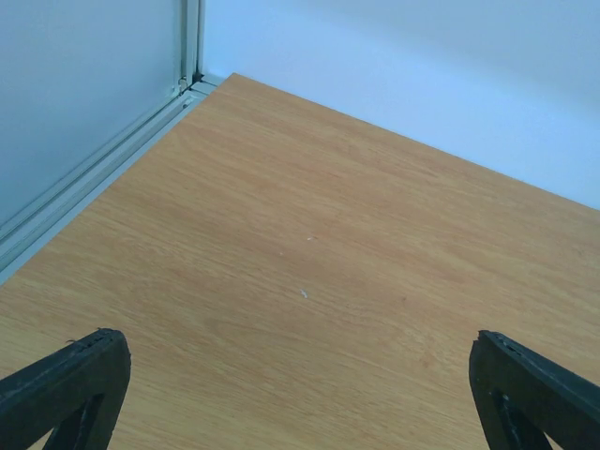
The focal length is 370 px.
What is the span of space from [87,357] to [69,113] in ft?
1.156

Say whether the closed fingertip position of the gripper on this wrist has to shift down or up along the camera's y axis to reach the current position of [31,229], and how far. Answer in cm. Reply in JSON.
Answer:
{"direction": "up", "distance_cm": 2.8}

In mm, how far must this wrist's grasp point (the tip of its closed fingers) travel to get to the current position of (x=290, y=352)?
183

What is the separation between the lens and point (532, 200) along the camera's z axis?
481 mm

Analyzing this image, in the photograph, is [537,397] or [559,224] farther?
[559,224]

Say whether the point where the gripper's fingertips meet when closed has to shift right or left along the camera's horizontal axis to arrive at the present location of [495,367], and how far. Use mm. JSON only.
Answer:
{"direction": "right", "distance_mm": 44}

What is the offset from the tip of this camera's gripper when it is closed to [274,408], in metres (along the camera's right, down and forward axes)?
(-0.016, 0.089, 0.145)

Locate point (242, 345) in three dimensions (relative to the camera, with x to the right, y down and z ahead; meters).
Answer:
(-0.039, 0.089, 0.264)

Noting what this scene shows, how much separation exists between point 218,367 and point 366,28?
0.409 metres

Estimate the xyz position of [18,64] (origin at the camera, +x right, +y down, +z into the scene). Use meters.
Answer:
(-0.218, -0.124, 0.285)

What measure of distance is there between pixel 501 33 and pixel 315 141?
0.780 feet

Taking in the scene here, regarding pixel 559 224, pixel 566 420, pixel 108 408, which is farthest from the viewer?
pixel 559 224

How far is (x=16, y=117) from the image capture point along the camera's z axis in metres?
0.301

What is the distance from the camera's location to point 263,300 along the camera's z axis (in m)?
0.292

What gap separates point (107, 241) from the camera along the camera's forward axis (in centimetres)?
29.6

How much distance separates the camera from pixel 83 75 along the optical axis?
35.1cm

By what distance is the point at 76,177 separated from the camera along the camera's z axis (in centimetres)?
36.0

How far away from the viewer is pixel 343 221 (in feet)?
1.224

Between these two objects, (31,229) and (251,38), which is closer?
(31,229)

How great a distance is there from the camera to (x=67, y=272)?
27.1 cm

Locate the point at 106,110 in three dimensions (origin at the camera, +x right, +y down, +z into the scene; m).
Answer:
(-0.209, -0.123, 0.400)

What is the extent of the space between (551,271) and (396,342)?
225mm

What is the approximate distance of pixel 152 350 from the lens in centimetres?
24.8

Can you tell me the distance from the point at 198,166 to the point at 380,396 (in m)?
0.271

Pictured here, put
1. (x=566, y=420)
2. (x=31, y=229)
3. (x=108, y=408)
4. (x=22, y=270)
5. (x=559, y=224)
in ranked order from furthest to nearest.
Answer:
(x=559, y=224), (x=31, y=229), (x=22, y=270), (x=108, y=408), (x=566, y=420)

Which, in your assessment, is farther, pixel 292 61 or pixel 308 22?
pixel 292 61

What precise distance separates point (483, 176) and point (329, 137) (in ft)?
0.705
